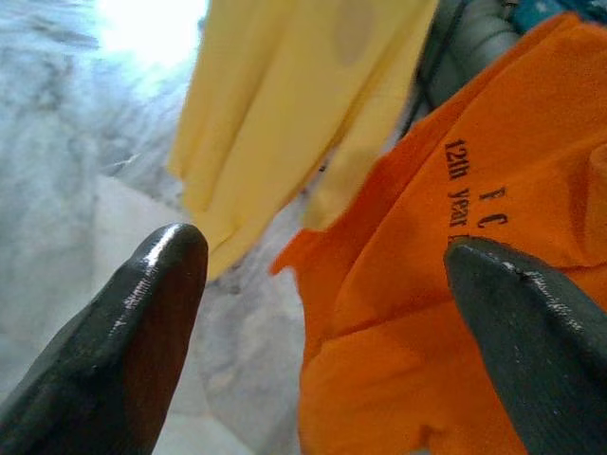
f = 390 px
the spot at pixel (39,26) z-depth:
1.049 m
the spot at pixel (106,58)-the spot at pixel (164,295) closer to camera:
The spot at pixel (164,295)
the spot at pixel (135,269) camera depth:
0.074 m
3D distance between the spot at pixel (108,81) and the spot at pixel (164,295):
1.165 m
